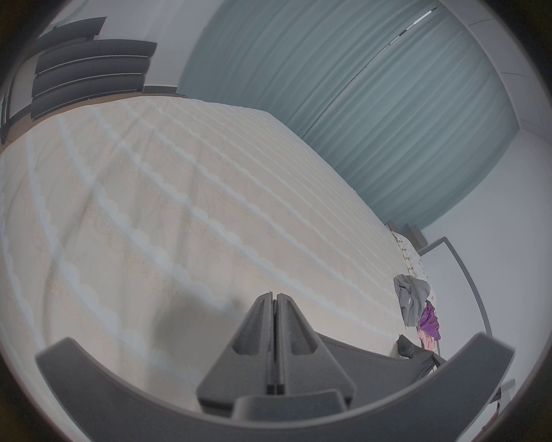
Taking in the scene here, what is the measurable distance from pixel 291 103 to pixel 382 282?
1453mm

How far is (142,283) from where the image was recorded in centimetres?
10.3

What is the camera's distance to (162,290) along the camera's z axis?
0.112m

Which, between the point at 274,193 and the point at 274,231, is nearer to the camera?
the point at 274,231

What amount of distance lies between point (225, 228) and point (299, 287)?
13.7 cm

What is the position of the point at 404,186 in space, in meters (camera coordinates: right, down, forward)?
(1.303, -0.349, 1.193)

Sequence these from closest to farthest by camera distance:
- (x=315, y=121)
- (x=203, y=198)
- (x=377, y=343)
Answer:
(x=203, y=198) → (x=377, y=343) → (x=315, y=121)

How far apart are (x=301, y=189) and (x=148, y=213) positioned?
1.194 ft

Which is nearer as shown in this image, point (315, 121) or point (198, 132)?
point (198, 132)

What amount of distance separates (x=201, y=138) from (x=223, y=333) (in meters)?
0.353

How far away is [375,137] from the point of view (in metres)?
1.059

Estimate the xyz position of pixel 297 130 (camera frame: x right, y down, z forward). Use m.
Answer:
(0.200, -0.833, 1.236)

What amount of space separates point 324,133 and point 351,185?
0.560 m

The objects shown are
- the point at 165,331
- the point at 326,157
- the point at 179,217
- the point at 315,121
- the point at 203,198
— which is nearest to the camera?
the point at 165,331

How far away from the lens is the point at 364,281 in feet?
1.133

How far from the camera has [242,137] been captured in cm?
40.5

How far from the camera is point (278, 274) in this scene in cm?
20.5

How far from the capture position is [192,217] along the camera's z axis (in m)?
0.174

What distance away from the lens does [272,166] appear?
398 mm

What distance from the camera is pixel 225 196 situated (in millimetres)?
229

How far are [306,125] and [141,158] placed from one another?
1.364 m

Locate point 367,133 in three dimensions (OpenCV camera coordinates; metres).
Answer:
(0.803, -0.770, 1.062)

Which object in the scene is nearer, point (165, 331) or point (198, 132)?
point (165, 331)
